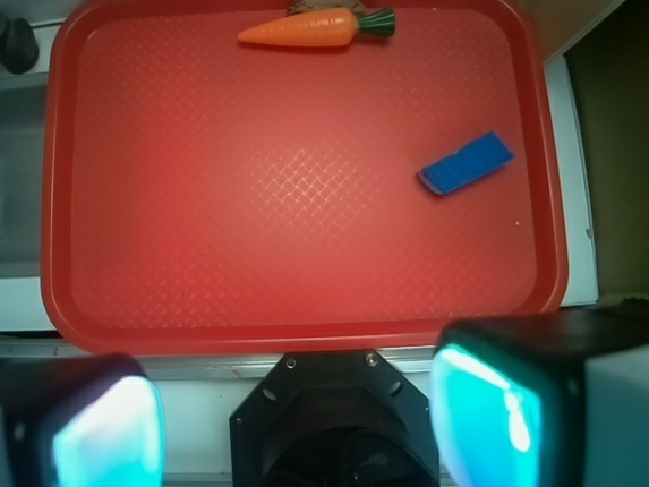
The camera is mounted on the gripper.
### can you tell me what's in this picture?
it's a view looking down at a red tray holding a toy-looking carrot, a small blue block-like item and part of a brownish object at the top edge, with dark gripper parts along the bottom.

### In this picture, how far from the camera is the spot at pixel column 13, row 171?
That's 11.6 inches.

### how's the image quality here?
it's a bit soft, with a glare spot on the tray and bright glowing patches near the bottom corners.

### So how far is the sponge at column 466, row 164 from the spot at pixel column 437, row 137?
Around 1.3 inches.

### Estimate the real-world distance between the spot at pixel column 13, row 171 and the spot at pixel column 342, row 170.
About 11.3 inches.

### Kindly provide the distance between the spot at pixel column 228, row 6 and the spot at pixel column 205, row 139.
Approximately 4.7 inches.

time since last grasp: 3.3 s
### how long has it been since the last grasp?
3.3 seconds

